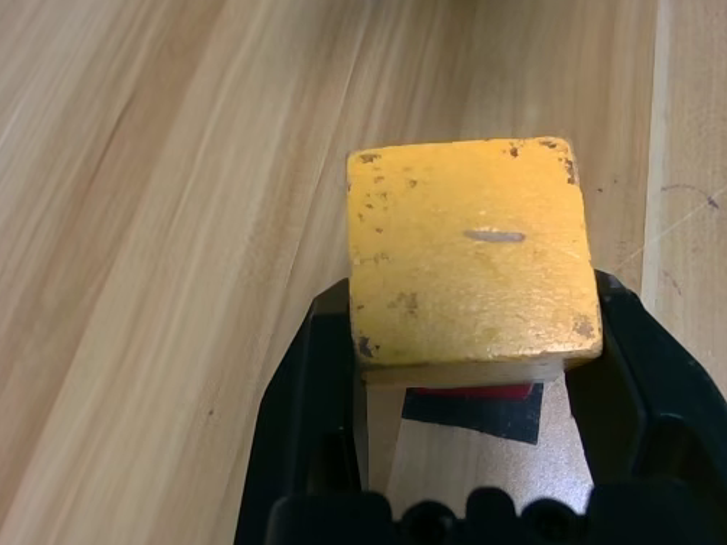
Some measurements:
depth of the spot at pixel (380,259) (centimetres) = 10.4
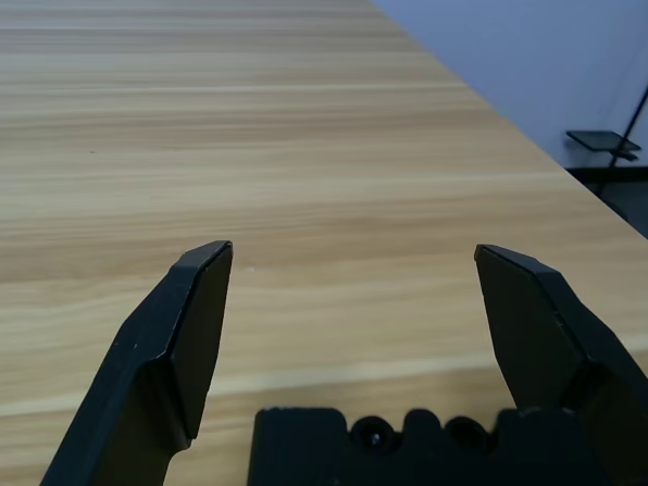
depth of the spot at pixel (390,185) (centimetres) = 31.0
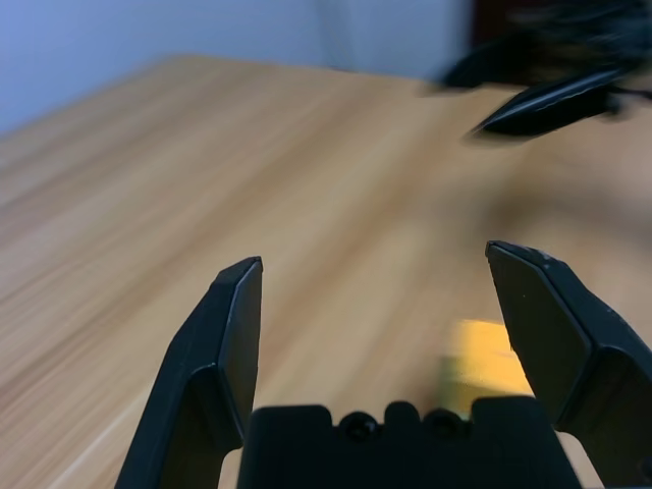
depth of the spot at pixel (73,42) (centimetres) = 74.7
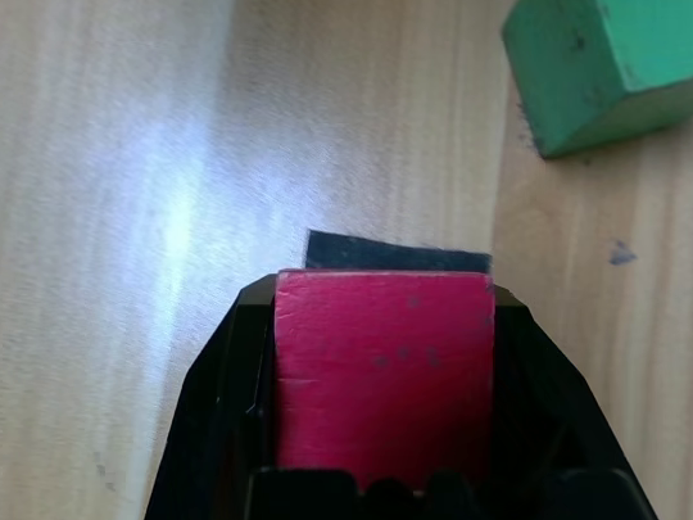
depth of the spot at pixel (368,277) (centimetres) = 10.1
